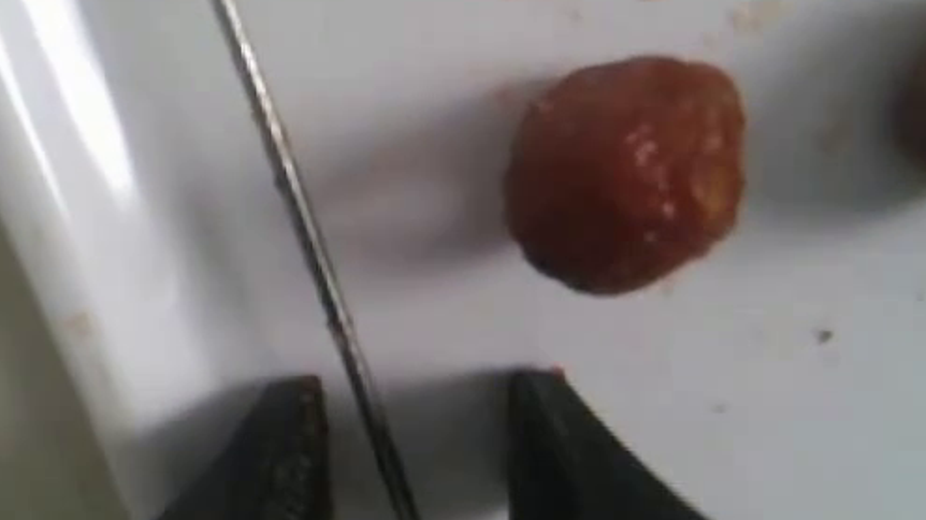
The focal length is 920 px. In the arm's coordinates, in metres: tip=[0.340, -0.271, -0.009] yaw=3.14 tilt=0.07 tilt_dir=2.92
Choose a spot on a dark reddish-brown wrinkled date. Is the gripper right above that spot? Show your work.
Dark reddish-brown wrinkled date: pixel (625, 171)
Going straight down, the gripper lands at: (412, 436)
Gap right in the picture ≈ 0.018 m
Gap up in the picture ≈ 0.044 m
Picture right, in the arm's axes = (cos(yaw), sin(yaw)) = (cos(3.14), sin(3.14)) = (-1.000, 0.002)
Picture up, in the arm's axes = (-sin(yaw), cos(yaw)) = (-0.002, -1.000)
Move = gap right · picture right + gap up · picture up = 0.018 · (-1.000, 0.002) + 0.044 · (-0.002, -1.000) = (-0.018, -0.044) m
Goal = tip + move = (0.340, -0.271) + (-0.018, -0.044) = (0.322, -0.315) m
Length of the move = √((-0.018)² + (-0.044)²) = 0.048 m
Lined up (within 0.02 m)? 0.048 ≥ 0.02, so no
